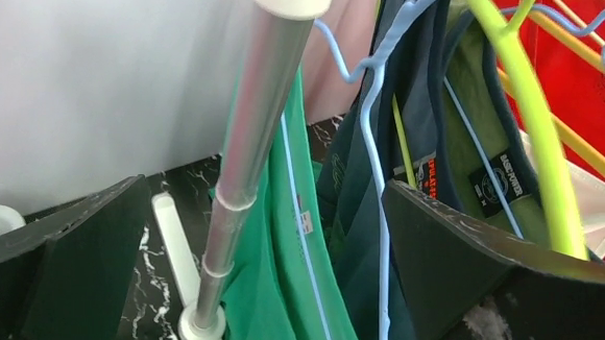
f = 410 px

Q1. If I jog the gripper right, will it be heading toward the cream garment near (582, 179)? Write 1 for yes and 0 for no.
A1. 1

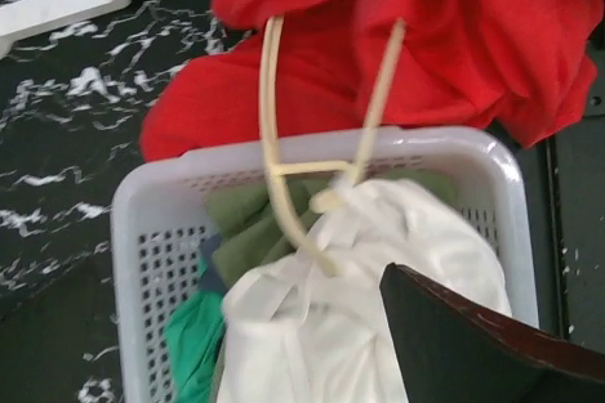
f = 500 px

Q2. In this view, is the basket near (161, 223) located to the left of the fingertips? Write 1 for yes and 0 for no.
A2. 1

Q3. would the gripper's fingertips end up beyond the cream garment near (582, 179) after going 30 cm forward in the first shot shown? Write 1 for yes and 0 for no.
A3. 1

